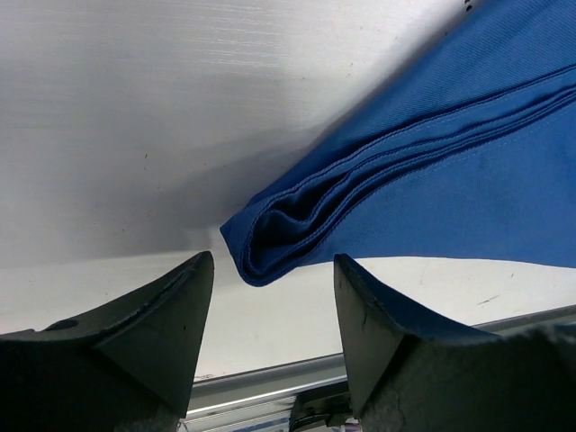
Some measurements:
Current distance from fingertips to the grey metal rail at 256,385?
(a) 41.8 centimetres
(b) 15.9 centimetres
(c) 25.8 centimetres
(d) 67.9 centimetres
b
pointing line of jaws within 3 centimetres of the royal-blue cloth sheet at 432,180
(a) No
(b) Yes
a
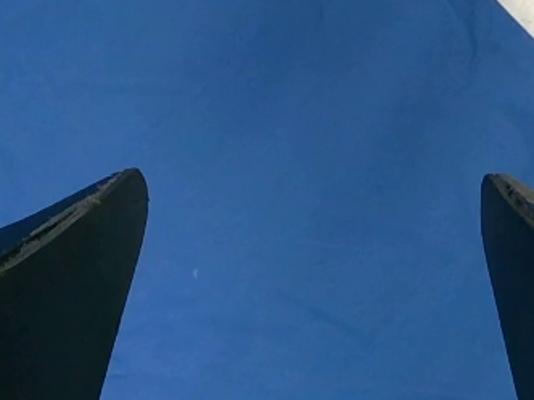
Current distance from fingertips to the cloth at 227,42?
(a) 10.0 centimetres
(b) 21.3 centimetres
b
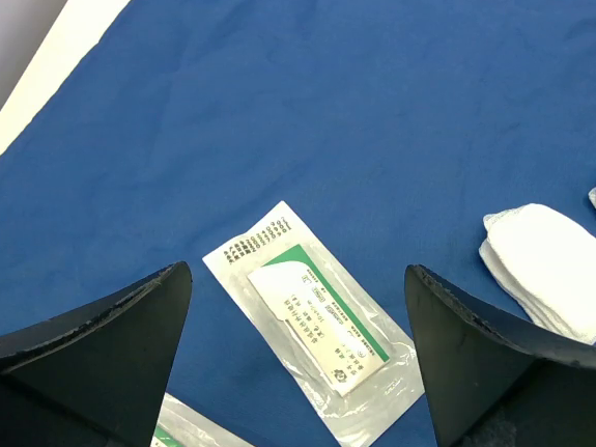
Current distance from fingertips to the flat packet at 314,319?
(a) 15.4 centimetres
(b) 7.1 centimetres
b
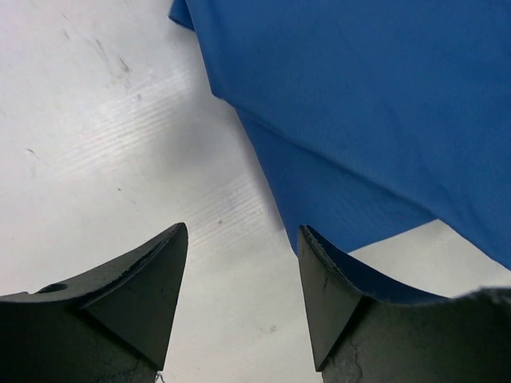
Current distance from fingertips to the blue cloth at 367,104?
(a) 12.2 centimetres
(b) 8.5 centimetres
a
